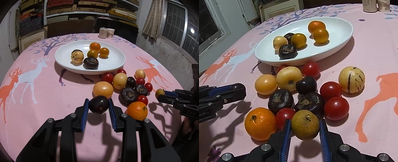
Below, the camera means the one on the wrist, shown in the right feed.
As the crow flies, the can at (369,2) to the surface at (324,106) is 51.8 cm.
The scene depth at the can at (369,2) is 41.7 cm.
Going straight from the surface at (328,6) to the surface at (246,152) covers 75.1 cm.
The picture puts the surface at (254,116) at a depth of 15.2 cm.
